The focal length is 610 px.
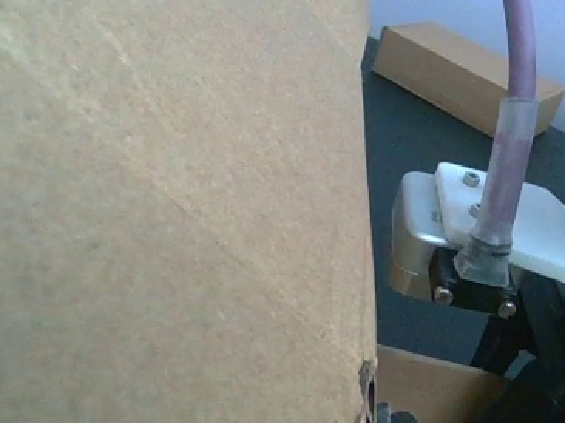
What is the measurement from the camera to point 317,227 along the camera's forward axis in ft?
0.296

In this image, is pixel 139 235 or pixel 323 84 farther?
pixel 323 84

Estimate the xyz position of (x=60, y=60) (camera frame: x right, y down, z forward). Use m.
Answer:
(-0.024, -0.016, 0.069)

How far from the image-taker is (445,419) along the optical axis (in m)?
0.222

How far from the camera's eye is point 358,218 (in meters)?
0.103

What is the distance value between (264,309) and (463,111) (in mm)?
572

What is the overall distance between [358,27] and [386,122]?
40.1 centimetres

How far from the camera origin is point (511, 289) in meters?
0.171

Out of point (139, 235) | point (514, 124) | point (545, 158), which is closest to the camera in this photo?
point (139, 235)

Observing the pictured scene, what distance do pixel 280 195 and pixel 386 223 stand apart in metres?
0.337

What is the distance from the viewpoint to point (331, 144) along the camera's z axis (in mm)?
110

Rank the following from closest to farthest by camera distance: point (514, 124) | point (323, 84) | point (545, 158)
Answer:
point (323, 84)
point (514, 124)
point (545, 158)

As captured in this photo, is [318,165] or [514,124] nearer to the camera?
[318,165]

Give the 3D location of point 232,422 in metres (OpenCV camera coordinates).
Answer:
(-0.005, 0.020, 0.059)

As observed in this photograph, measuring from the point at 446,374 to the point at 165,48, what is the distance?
0.170m

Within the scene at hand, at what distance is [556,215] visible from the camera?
0.187 m

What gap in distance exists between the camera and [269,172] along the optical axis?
8.9 centimetres

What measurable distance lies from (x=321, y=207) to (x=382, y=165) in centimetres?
39.8

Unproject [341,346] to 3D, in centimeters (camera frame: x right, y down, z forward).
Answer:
(0.8, 1.8, 7.9)

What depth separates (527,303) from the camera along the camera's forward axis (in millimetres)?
202

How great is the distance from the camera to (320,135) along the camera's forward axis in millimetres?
110

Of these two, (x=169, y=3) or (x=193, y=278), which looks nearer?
(x=193, y=278)

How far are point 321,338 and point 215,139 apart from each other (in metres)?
0.030
